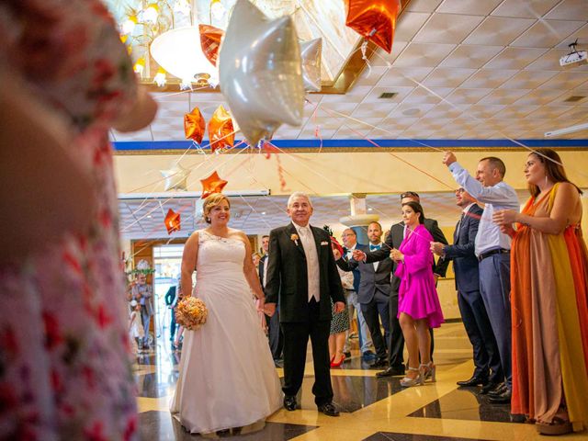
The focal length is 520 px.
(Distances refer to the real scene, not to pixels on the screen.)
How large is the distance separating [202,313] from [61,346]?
109 inches

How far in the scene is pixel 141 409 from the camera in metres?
3.83

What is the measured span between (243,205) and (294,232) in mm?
8299

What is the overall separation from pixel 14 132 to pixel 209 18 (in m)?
6.48

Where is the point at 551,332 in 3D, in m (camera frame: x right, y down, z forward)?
(1.25, 0.54, 2.54)

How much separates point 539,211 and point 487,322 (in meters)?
1.27

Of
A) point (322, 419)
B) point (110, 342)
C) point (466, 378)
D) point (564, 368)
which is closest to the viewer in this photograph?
point (110, 342)

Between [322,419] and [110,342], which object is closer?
[110,342]

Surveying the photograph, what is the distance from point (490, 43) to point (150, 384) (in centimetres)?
537

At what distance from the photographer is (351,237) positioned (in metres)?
6.24

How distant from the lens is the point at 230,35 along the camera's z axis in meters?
1.61

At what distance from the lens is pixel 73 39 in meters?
0.50

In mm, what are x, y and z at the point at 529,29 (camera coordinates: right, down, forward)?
(2677, -2165, 5930)

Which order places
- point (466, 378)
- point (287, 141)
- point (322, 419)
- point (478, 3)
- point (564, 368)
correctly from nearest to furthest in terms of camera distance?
1. point (564, 368)
2. point (322, 419)
3. point (466, 378)
4. point (478, 3)
5. point (287, 141)

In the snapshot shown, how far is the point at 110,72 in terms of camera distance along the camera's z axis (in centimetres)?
58

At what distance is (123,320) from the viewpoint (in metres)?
0.65

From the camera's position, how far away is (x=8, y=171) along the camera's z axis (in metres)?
0.37

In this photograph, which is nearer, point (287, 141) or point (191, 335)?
point (191, 335)

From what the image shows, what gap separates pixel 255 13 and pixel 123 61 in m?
1.09

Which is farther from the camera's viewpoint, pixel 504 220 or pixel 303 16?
pixel 303 16

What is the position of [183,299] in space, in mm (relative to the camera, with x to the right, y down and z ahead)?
(-716, 508, 3375)

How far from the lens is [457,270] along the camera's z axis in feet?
12.9

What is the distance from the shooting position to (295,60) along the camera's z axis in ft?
4.91
